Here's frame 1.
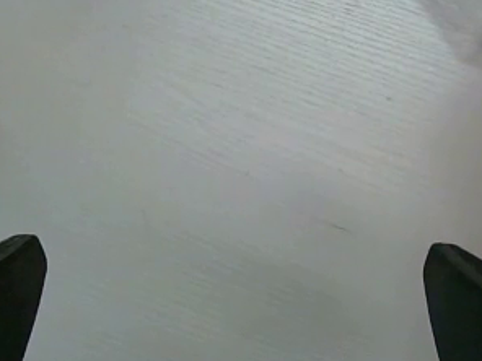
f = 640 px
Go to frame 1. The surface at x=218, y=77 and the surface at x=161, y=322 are 6 inches apart.
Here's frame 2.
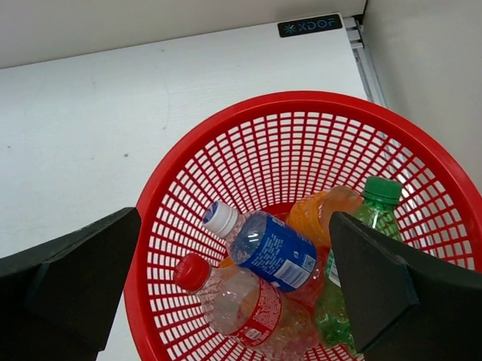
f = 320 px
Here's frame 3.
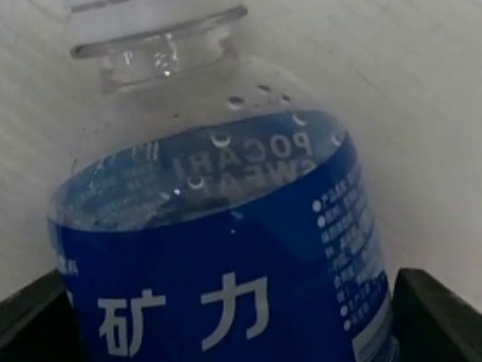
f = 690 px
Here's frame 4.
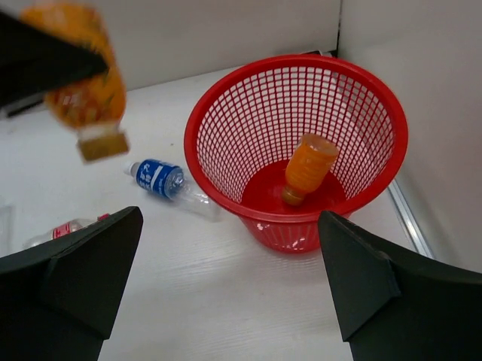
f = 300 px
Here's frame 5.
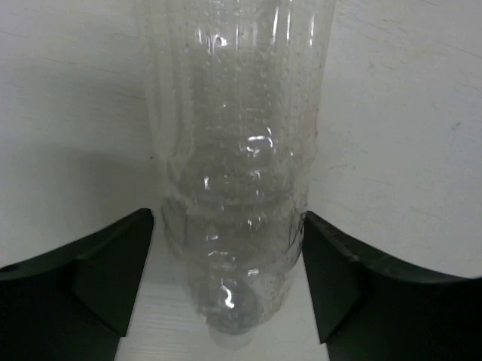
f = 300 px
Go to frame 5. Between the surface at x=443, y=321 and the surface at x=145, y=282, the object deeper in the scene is the surface at x=145, y=282.
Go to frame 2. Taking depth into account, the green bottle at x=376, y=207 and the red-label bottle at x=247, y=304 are 5 inches apart.
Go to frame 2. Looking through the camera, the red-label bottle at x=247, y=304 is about 10 inches away.
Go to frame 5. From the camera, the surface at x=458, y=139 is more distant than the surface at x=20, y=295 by 4 inches.
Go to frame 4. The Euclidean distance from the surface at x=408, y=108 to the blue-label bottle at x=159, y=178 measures 18 inches.
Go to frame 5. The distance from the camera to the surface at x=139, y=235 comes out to 5 inches.
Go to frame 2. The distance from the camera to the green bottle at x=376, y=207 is 10 inches.
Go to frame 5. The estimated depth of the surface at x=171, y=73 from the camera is 5 inches.
